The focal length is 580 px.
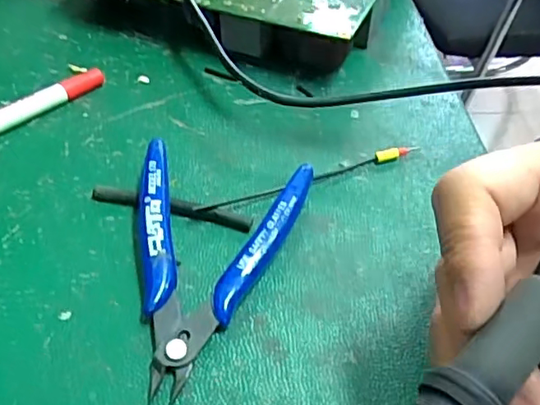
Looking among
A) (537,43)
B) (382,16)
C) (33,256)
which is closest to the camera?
(33,256)

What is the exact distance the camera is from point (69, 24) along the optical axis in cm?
38.2

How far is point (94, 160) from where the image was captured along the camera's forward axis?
11.56 inches

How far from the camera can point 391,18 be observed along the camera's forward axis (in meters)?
0.408

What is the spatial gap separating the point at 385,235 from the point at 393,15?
0.696 feet

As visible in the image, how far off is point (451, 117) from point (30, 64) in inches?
9.78

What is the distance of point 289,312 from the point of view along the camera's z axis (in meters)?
0.234

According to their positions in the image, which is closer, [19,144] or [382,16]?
[19,144]

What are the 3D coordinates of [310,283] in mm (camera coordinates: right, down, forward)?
(17, 34, 245)

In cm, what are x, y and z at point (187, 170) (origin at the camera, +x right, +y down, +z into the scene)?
(-4.1, -1.6, 29.1)

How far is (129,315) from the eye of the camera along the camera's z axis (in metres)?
0.229

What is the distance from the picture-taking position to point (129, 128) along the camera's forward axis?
31.2 centimetres

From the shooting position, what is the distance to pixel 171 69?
35.6cm

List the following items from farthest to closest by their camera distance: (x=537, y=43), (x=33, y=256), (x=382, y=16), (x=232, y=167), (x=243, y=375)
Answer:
(x=537, y=43) → (x=382, y=16) → (x=232, y=167) → (x=33, y=256) → (x=243, y=375)

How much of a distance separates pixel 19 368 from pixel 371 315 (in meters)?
0.133

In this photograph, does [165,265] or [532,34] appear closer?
[165,265]

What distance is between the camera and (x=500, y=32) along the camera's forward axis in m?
1.094

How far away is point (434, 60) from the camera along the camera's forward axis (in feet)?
1.230

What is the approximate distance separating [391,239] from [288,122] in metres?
0.097

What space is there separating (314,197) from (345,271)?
0.044m

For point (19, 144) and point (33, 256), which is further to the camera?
point (19, 144)

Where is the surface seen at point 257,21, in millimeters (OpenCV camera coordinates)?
(-7, -105, 338)

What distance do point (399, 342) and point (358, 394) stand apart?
29mm
